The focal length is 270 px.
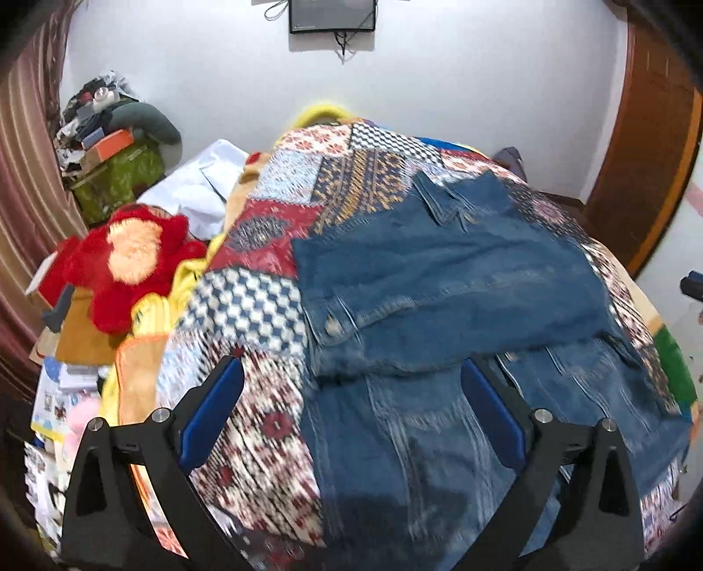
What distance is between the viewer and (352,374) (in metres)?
0.251

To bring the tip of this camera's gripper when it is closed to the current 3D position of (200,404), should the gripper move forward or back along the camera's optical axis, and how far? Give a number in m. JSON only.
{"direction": "back", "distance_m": 0.058}

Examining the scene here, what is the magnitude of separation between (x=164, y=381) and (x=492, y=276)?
1.280ft

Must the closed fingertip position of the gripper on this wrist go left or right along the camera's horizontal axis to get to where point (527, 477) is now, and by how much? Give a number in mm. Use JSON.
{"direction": "right", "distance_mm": 43}

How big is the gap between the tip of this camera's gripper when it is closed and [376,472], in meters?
0.145

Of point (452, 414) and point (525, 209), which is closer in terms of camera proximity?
point (452, 414)

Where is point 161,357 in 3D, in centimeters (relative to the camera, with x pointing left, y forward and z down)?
(20.8, 23.2, 8.1)

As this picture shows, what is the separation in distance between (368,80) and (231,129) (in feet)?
2.567

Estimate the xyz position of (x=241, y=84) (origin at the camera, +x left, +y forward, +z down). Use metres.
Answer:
(0.575, 1.030, -1.022)

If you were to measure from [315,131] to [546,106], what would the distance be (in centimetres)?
160.6

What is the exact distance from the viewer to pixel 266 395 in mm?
274

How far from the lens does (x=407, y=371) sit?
0.252m

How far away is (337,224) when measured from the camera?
15.75 inches

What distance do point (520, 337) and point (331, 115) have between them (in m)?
1.359

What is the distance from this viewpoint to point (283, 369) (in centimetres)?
30.1

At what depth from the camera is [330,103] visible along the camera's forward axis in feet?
3.883

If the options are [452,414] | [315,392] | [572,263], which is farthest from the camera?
[572,263]

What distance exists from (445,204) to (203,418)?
15.37 inches

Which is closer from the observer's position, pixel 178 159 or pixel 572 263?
pixel 572 263

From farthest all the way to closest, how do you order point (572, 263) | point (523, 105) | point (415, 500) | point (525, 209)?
point (523, 105)
point (525, 209)
point (572, 263)
point (415, 500)

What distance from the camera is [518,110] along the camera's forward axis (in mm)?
1171

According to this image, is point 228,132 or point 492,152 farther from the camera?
point 492,152

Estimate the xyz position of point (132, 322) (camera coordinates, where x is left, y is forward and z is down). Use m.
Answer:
(0.351, 0.321, 0.063)

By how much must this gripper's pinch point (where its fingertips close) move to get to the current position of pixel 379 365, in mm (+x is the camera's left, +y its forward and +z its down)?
(-26, 119, 45)

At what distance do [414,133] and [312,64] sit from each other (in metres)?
0.687

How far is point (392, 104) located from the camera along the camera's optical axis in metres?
1.202

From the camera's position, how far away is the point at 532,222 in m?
0.436
